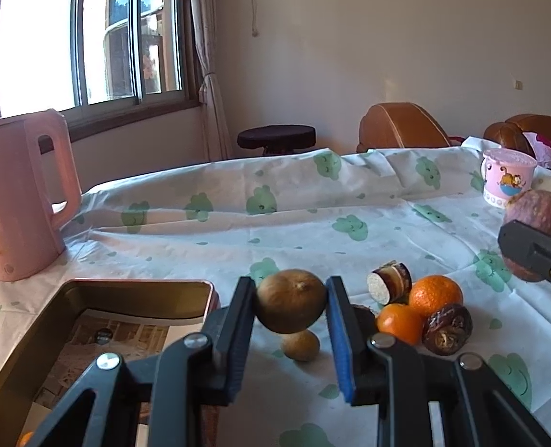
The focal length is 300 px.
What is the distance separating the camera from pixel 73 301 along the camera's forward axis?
21.9 cm

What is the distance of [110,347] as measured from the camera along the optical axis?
203 mm

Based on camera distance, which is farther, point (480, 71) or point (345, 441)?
point (480, 71)

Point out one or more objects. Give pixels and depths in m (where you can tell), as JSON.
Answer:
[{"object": "smooth pink kettle", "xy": [17, 195]}, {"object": "small round tan fruit", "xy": [291, 302], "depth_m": 0.103}, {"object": "wrinkled dark date", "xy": [447, 328], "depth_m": 0.163}, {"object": "white cloth", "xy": [211, 229], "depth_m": 0.376}, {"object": "rectangular metal tin", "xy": [72, 344], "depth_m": 0.200}]

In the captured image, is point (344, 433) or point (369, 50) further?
point (369, 50)

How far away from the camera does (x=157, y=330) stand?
22.4 centimetres

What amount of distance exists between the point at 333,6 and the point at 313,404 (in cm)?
265.9

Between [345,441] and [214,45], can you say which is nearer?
[345,441]

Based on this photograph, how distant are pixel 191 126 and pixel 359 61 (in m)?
1.475

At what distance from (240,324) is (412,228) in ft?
1.011

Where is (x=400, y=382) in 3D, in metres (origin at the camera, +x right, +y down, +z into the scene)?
(0.030, 0.040, 0.060)

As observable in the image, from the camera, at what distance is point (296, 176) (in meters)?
0.442

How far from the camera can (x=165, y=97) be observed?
1855 mm

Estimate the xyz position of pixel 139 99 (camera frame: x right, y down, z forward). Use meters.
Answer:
(-0.869, -0.771, 1.601)

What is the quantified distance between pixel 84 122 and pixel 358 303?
4.832 feet

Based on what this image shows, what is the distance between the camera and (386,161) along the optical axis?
1.503ft

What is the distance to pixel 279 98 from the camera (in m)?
2.378

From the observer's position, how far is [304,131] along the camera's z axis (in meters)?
2.061
